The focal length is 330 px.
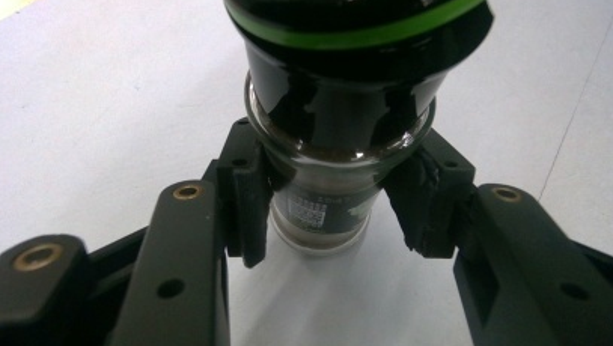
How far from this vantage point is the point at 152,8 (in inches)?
7.84

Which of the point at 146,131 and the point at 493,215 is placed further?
the point at 146,131

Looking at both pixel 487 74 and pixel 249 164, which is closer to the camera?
pixel 249 164

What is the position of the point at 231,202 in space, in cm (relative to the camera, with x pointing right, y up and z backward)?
(-1.5, -0.6, -6.5)

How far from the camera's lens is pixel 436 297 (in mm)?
125

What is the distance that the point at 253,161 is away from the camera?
2.59 inches

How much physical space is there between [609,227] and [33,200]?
0.815 ft

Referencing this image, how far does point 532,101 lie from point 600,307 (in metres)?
0.17

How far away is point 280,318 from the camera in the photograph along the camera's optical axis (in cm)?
12.1

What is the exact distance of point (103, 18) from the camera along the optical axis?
7.63 inches

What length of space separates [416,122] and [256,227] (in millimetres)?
37

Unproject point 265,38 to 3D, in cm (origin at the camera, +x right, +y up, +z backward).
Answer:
(-0.5, 1.7, -4.1)

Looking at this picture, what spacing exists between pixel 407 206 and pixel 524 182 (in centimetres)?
10.8

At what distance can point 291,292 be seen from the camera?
4.94 inches

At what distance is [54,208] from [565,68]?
0.27 m

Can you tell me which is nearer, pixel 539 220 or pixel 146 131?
pixel 539 220

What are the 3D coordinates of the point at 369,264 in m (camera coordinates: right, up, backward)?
(0.025, -0.037, -0.131)

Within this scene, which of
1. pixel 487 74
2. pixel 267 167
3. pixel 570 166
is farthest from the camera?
pixel 487 74

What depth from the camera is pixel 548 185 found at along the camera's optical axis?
0.487 ft

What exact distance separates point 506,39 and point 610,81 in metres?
0.06

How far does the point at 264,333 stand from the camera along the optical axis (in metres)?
0.12

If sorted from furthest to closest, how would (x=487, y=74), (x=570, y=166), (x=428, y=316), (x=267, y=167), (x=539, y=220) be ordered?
(x=487, y=74), (x=570, y=166), (x=428, y=316), (x=267, y=167), (x=539, y=220)

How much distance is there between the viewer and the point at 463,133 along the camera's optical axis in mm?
161
